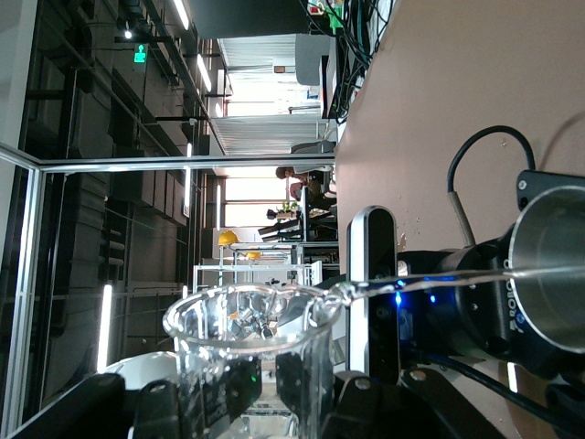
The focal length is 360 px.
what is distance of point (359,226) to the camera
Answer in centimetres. 20
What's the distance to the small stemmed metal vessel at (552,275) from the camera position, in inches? 5
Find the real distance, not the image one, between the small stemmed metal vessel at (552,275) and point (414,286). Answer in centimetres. 6
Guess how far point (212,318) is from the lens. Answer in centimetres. 13
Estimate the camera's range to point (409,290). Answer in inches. 8
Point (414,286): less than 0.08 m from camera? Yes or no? no
